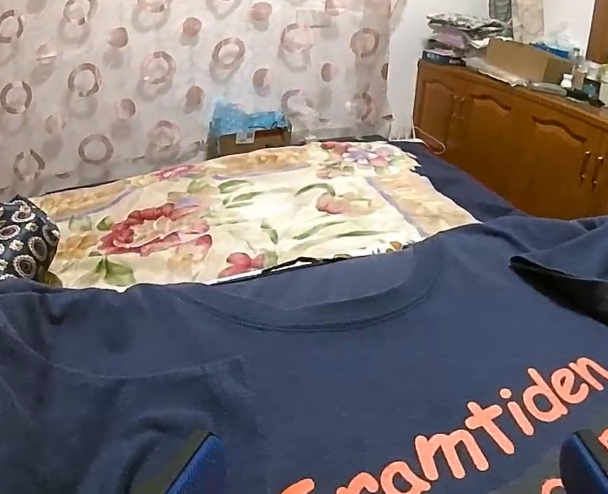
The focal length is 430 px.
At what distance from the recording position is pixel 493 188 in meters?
1.603

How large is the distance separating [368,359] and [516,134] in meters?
1.510

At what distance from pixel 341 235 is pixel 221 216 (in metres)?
0.257

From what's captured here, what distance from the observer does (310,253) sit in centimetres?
74.8

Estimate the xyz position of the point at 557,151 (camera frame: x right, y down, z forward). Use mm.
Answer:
(826, -357, 1252)

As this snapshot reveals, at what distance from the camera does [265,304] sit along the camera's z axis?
0.755 ft

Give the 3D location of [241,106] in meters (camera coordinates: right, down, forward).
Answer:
(-0.277, -0.592, 1.744)

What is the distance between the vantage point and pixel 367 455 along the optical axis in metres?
0.158

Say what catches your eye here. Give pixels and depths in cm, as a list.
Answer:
- navy T-shirt (332,383): 18.9 cm
- wooden cabinet (578,145): 116.2 cm
- floral sheet (234,215): 88.6 cm

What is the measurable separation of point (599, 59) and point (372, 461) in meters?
1.857

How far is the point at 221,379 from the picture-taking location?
0.189 meters

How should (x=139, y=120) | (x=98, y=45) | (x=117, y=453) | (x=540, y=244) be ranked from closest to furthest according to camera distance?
(x=117, y=453) < (x=540, y=244) < (x=98, y=45) < (x=139, y=120)

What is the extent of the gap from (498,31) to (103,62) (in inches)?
63.54

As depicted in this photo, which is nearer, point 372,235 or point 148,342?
point 148,342

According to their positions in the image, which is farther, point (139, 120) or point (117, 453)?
point (139, 120)

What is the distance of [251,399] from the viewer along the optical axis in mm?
182

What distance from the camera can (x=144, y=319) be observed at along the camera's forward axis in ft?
0.698

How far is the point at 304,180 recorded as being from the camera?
3.437 ft
